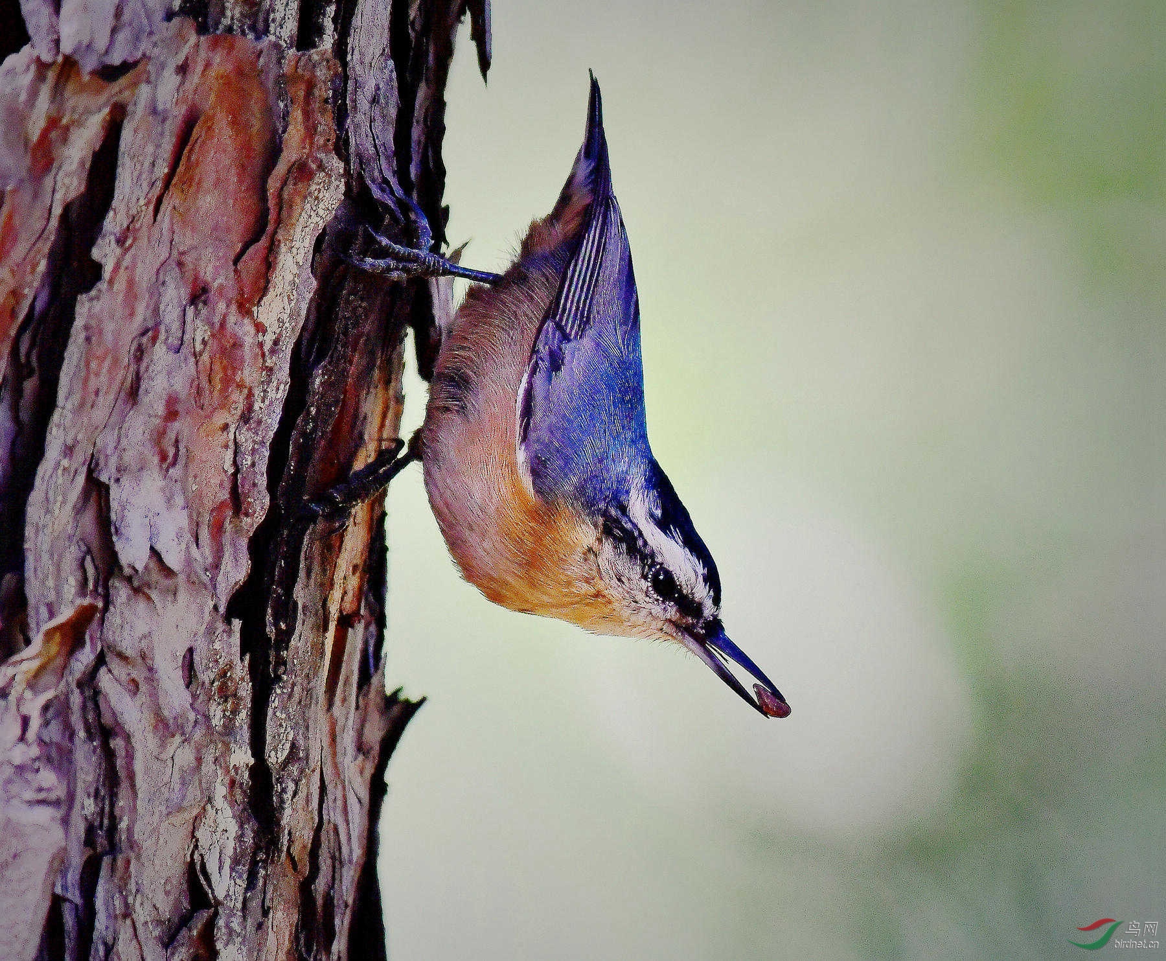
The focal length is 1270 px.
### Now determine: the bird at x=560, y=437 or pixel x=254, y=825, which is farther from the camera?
It would be the bird at x=560, y=437.

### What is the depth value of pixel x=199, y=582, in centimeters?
About 16 cm from the camera.

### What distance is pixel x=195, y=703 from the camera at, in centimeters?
That's 16 cm.

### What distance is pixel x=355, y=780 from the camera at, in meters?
About 0.19 m.

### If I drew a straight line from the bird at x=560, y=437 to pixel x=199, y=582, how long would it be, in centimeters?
Roughly 7 cm.

